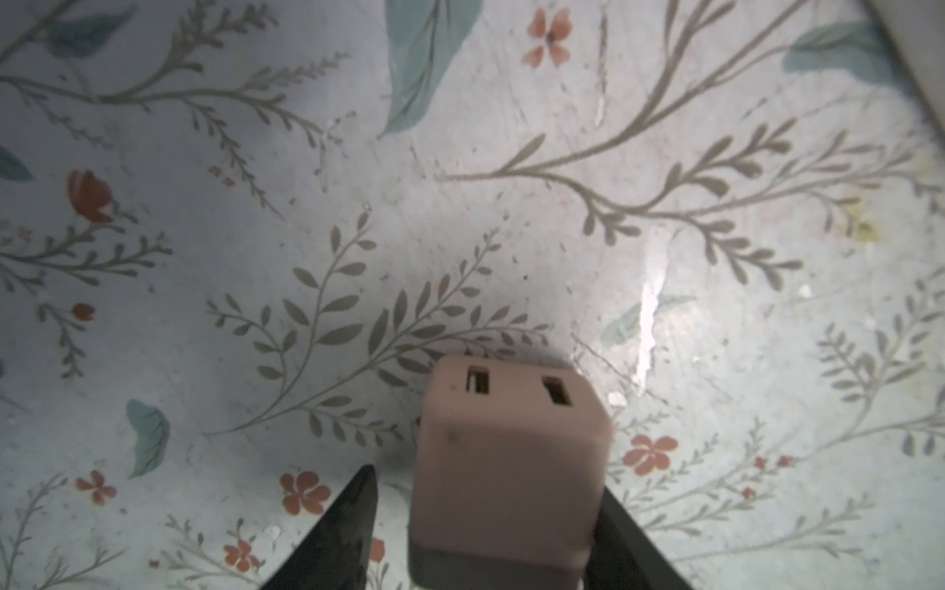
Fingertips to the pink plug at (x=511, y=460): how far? 3.5cm
